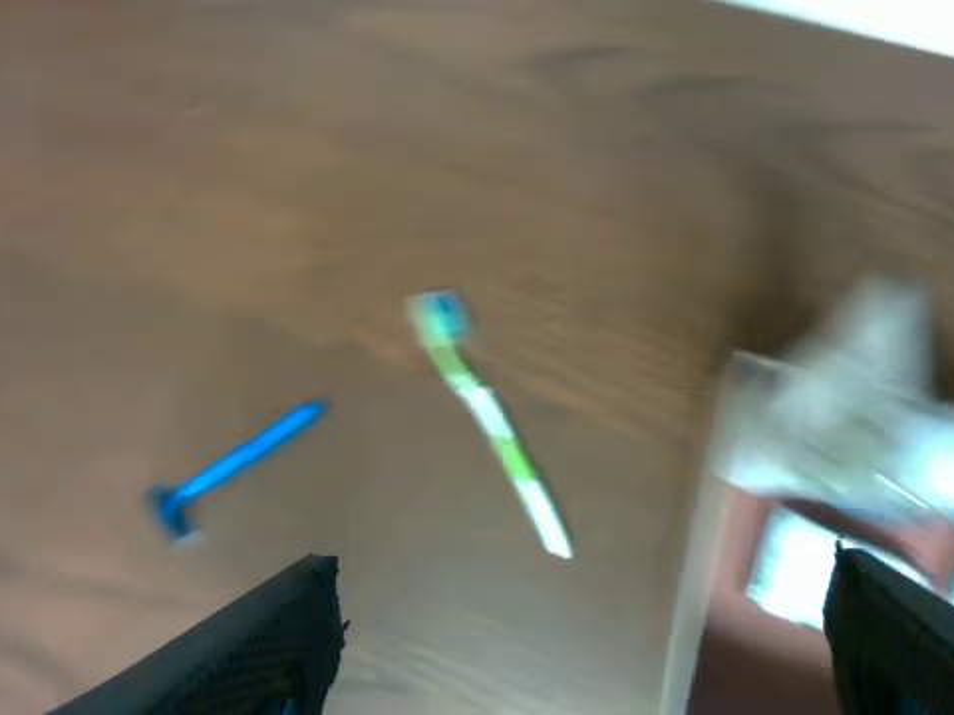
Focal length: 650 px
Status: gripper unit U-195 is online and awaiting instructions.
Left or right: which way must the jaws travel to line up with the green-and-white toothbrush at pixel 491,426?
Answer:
Left
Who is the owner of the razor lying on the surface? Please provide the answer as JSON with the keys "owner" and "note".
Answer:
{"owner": null, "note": "The owner of the razor cannot be determined from the photo."}
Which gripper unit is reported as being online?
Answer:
Unit U-195
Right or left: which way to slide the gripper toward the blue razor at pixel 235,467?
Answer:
Left
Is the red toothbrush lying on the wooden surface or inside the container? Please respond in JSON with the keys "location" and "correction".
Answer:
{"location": "on the wooden surface", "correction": "The toothbrush is not red; it is green and white."}
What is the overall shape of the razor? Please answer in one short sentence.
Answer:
The razor is roughly T-shaped.
